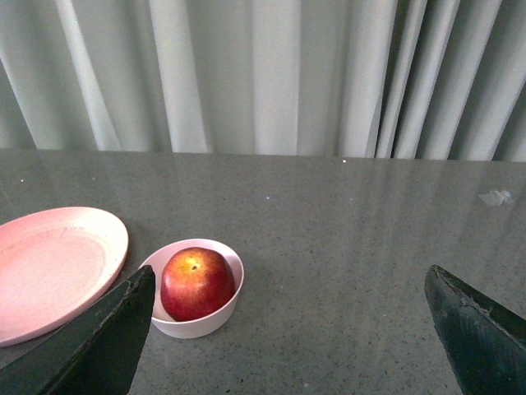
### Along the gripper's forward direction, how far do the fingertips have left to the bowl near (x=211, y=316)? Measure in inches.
6.1

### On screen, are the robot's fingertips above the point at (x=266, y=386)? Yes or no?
yes

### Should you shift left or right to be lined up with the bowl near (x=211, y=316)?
left

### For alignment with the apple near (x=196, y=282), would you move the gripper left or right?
left

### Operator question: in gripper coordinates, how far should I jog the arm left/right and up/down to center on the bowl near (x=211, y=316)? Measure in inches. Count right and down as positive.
(-2.4, 7.8)

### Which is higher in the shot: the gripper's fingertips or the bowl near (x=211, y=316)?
the gripper's fingertips

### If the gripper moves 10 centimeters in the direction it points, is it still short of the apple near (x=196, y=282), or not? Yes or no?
yes

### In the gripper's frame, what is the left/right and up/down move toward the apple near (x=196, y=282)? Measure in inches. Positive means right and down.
(-3.1, 6.8)

